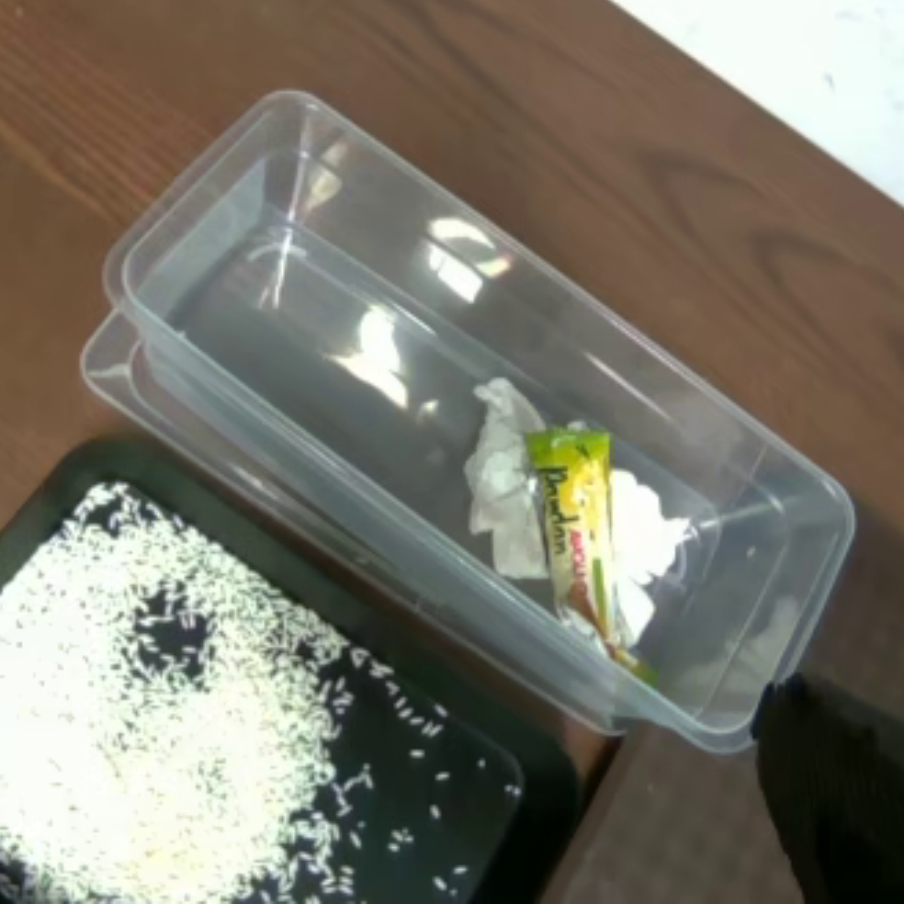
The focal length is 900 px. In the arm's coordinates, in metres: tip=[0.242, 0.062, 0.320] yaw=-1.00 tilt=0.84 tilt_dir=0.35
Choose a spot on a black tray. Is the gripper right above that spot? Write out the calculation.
Black tray: at (500, 833)
Going straight down, the gripper lands at: (178, 742)
Offset right in the image ~ 0.148 m
Offset up in the image ~ -0.039 m
Image right, in the arm's axes = (cos(yaw), sin(yaw)) = (cos(-1.00), sin(-1.00)) = (0.540, -0.841)
Image up, in the arm's axes = (-sin(yaw), cos(yaw)) = (0.841, 0.540)
Move = offset right * image right + offset up * image up = 0.148 * (0.540, -0.841) + (-0.039) * (0.841, 0.540) = (0.047, -0.146) m
Target = tip + move = (0.242, 0.062) + (0.047, -0.146) = (0.289, -0.084) m
Length of the move = sqrt(0.047**2 + (-0.146)**2) = 0.153 m
Lined up (within 0.02 m)? 0.153 >= 0.02, so no
